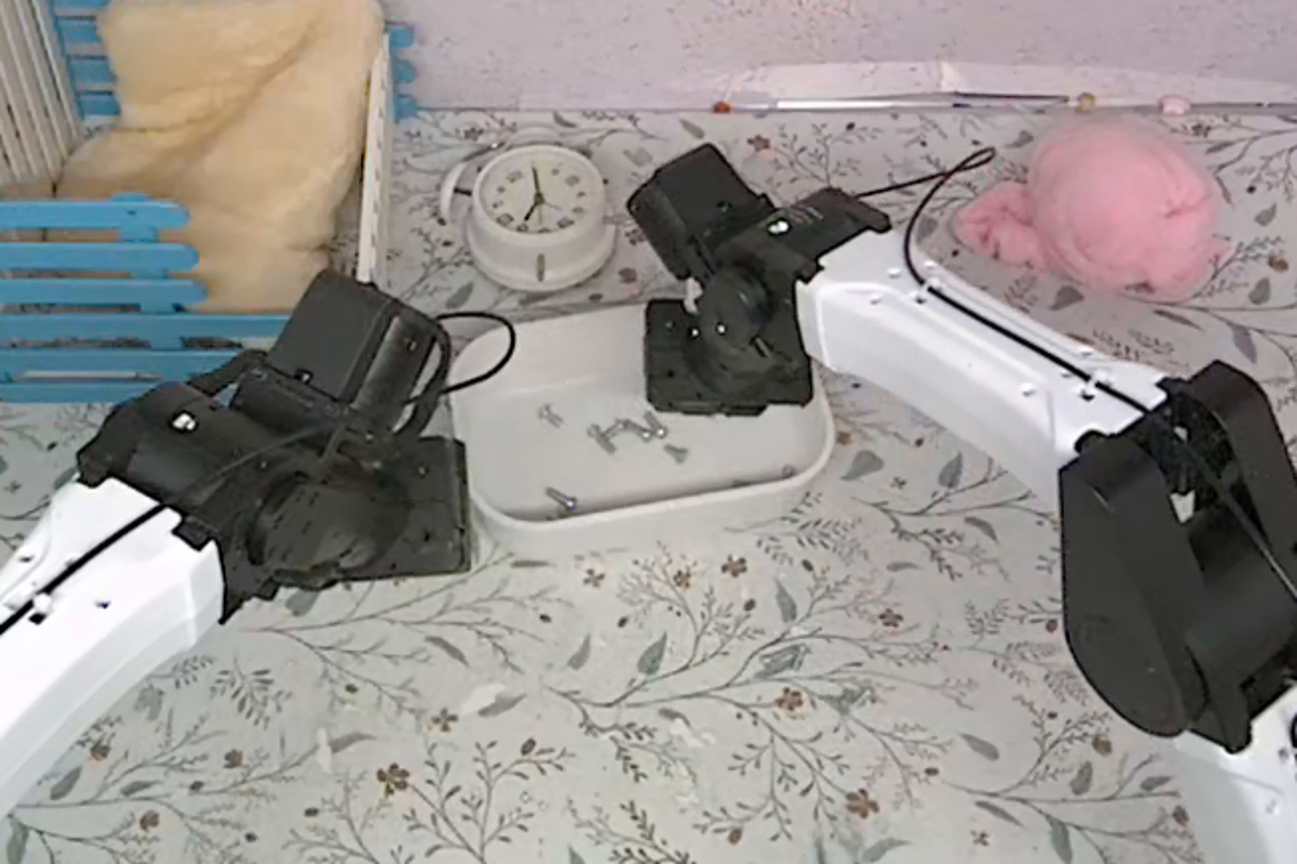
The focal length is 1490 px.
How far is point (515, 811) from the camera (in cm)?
87.8
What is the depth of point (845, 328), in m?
0.703
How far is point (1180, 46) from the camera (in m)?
1.254
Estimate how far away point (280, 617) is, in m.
0.955
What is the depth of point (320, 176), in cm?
107.4
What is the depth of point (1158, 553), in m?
0.566
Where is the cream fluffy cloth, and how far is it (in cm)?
(248, 108), 111.1 cm
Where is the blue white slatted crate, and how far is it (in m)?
(58, 302), 1.122 m
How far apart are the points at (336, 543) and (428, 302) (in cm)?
47.4
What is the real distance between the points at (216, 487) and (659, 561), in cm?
49.0
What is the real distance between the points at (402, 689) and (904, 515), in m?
0.352
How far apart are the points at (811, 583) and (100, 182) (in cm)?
61.8
